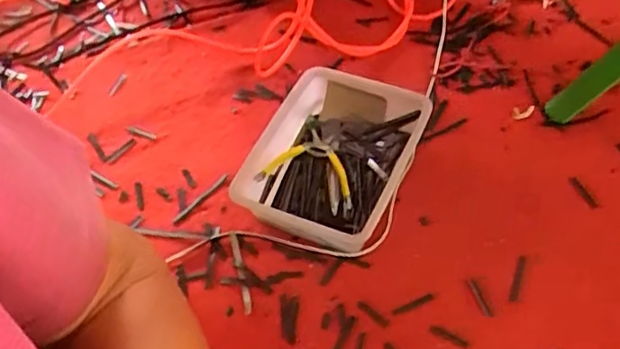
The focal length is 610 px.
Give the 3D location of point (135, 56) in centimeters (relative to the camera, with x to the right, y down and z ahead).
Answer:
(-34.8, -23.6, 122.2)

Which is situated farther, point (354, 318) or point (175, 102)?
point (175, 102)

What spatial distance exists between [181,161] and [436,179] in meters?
0.41

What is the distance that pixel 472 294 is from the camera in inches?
31.05

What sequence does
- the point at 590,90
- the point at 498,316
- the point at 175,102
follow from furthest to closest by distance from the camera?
the point at 175,102
the point at 590,90
the point at 498,316

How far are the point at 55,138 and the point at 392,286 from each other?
22.53 inches

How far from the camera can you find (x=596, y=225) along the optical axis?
0.81 metres

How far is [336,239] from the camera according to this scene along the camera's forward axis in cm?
81.4

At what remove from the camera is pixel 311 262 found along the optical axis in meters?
0.84

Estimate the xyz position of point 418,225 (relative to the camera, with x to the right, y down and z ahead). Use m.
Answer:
(0.148, 0.069, 0.839)

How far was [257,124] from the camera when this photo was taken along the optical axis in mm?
1023

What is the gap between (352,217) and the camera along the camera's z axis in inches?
33.86

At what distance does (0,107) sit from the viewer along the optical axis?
0.28 metres

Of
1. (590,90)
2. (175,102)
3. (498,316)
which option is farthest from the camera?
(175,102)

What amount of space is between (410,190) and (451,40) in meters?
0.39

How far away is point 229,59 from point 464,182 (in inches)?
19.91

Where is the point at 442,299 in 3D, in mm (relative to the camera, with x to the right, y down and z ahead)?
(169, 160, 788)

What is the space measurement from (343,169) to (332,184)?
0.099 feet

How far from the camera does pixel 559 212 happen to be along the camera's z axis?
82.4 centimetres

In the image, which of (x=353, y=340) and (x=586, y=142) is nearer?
(x=353, y=340)

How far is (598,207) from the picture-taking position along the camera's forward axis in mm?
821

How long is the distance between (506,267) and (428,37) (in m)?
0.44

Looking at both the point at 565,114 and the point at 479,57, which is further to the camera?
the point at 479,57
